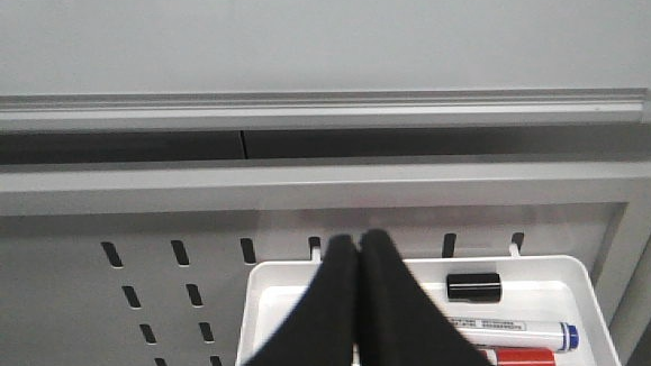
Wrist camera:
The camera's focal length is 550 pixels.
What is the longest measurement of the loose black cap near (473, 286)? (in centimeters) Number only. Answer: 3.1
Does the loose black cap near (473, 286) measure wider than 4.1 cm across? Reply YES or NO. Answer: NO.
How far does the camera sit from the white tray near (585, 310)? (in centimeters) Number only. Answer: 30.9
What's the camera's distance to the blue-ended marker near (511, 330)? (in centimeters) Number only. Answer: 30.3
